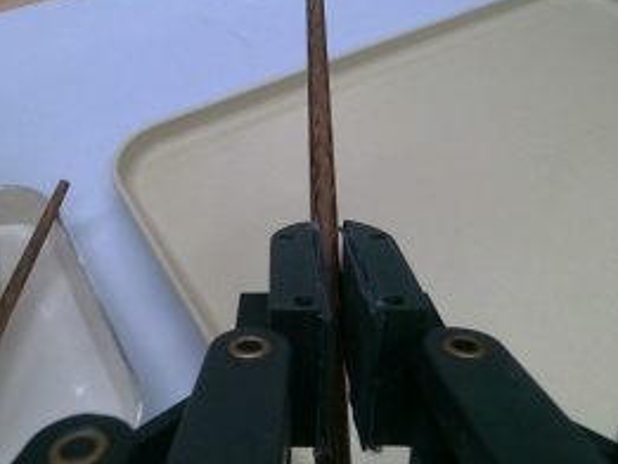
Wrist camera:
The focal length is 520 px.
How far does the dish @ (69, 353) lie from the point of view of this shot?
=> approximately 18.8 centimeters
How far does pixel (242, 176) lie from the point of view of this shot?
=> approximately 25.5 centimeters
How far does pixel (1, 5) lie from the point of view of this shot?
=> approximately 41.6 centimeters
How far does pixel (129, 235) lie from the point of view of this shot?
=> approximately 23.0 centimeters
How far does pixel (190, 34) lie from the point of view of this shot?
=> approximately 34.9 centimeters
